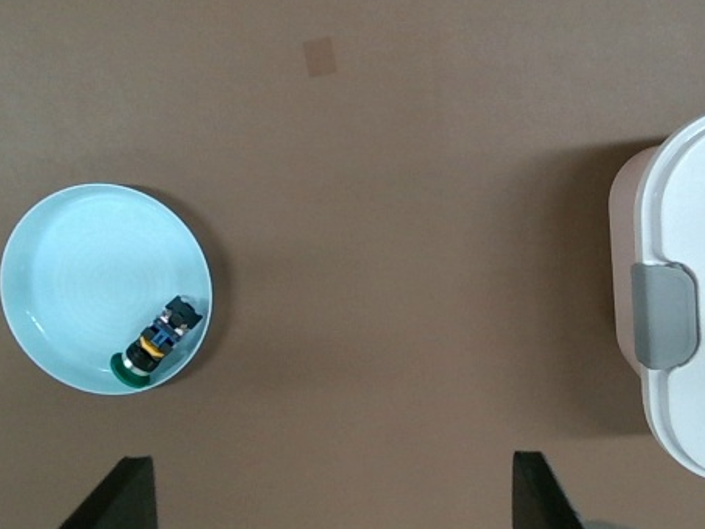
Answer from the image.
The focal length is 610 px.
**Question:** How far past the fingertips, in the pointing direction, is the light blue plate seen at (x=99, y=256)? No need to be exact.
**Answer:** Approximately 37 centimeters.

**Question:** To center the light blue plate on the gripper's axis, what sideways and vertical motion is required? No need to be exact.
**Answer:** Move 23 centimeters left and 1 centimeter up to align with the light blue plate.

